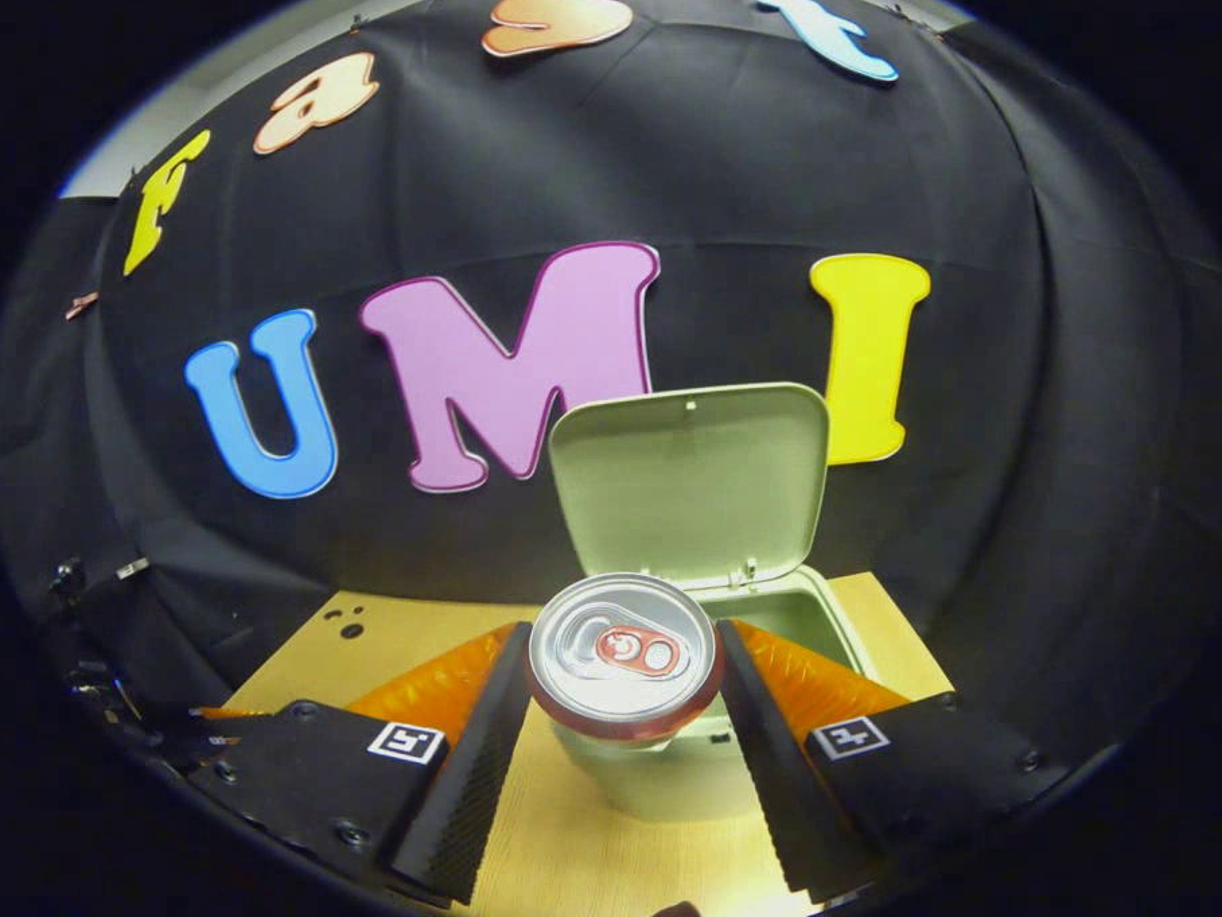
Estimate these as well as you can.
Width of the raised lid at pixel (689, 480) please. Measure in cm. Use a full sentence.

The raised lid at pixel (689, 480) is approximately 19.3 centimeters in width.

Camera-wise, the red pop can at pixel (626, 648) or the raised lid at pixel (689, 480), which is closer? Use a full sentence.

Weighing the red pop can at pixel (626, 648) against the raised lid at pixel (689, 480) for camera distance, the nearer is the red pop can.

